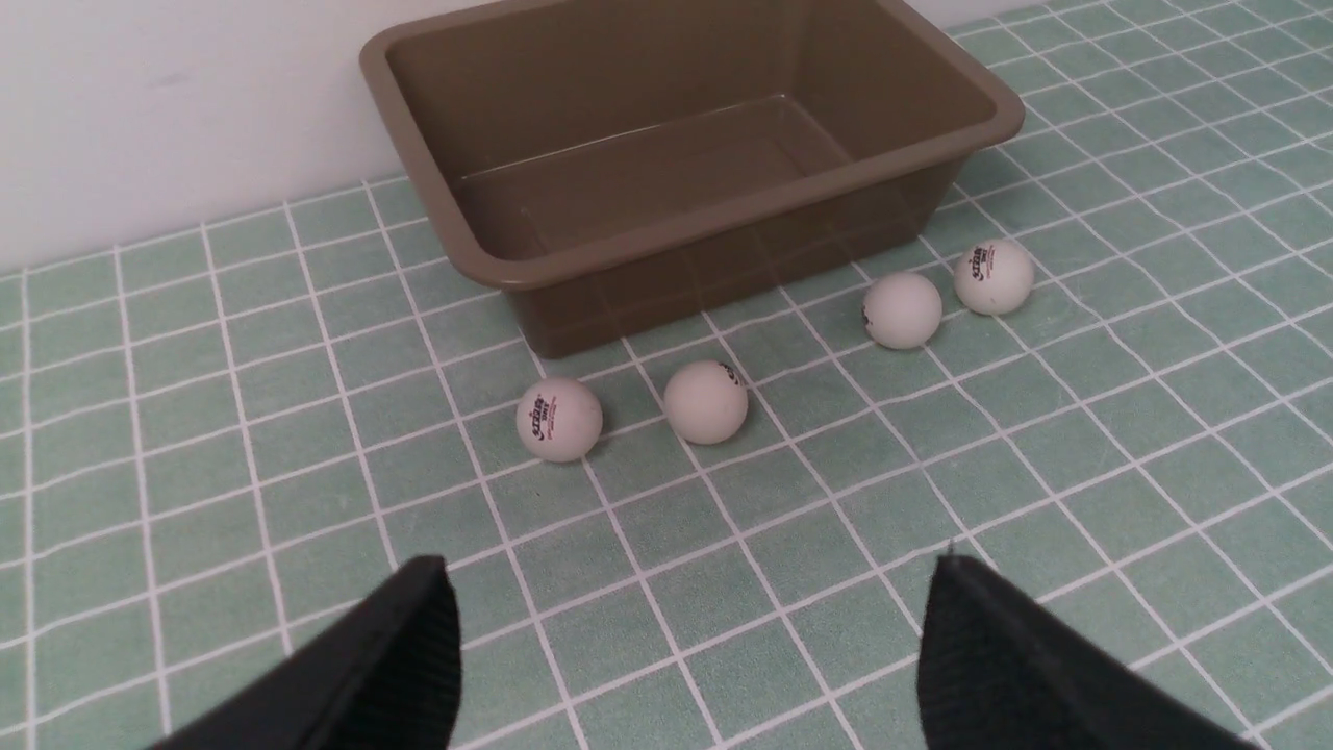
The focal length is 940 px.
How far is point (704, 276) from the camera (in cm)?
47.4
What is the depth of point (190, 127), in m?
0.520
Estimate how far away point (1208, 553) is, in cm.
41.8
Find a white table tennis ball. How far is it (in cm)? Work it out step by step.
Pixel: (705, 402)
Opposite edges: (686, 365), (724, 440)
Apparent size = √((724 - 686)² + (440 - 365)²) = 84 px
True size ≈ 3.9 cm
Distance from the camera = focal length · true size / apparent size = 940 · 3.9 / 84 = 43.6 cm
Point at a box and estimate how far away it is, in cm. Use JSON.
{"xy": [669, 152], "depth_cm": 60.5}
